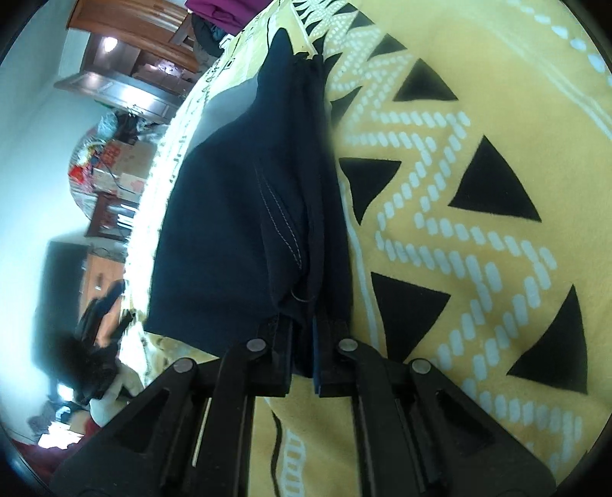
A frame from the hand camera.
In this image, the depth of pixel x=408, y=241 is roughly 92 millimeters.
In the comparison between pixel x=409, y=106 and pixel x=181, y=92, the closer to the camera is pixel x=409, y=106.
How much farther pixel x=303, y=438 is than pixel x=265, y=388 from the camera: 37 millimeters.
The distance between the lens and pixel x=286, y=325 is 92 millimeters.
